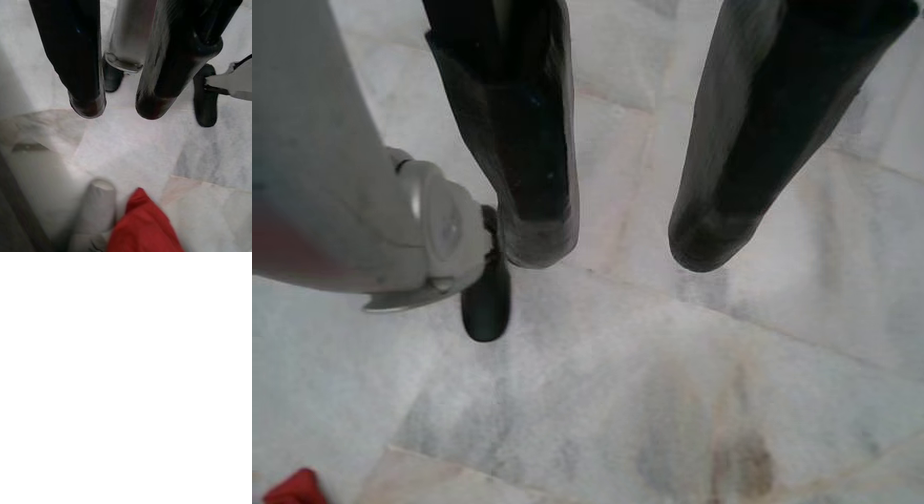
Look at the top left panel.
**Question:** I'm wondering how far the pillow at (144, 231) is from the spot at pixel (178, 83). Use m.
**Answer:** 0.497 metres

**Question:** How far away from the viewer does the pillow at (144, 231) sit (m)?
**Answer:** 0.490 metres

**Question:** does the spot at pixel (98, 168) sit further than 0.3 metres away from the lens
(Y/N)
**Answer:** Y

**Question:** Given the spot at pixel (76, 176) and the spot at pixel (178, 83), return the one closer to the camera.
**Answer:** the spot at pixel (178, 83)

**Question:** i need the depth for the spot at pixel (251, 43)
Use m.
**Answer:** 0.676 metres

